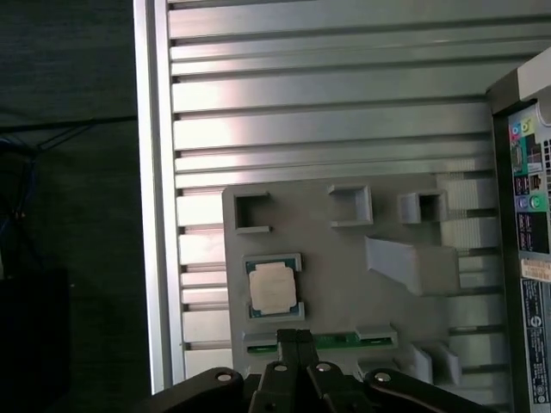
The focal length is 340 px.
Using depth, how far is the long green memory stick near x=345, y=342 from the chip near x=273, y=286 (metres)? Roughly 0.086 m.
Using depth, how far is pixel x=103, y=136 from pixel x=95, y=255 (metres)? Roughly 0.426 m.
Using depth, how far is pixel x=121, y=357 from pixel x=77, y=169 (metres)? Roughly 0.678 m.
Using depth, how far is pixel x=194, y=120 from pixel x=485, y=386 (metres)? Roughly 0.406 m.
